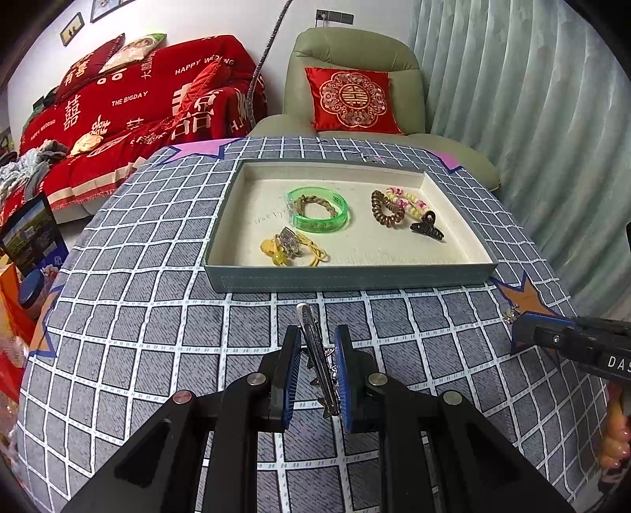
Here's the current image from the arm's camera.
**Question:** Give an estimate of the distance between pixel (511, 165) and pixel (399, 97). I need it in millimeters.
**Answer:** about 657 millimeters

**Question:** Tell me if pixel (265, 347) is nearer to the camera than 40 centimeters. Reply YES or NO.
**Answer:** YES

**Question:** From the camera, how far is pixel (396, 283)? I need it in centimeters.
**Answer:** about 21.2 centimeters

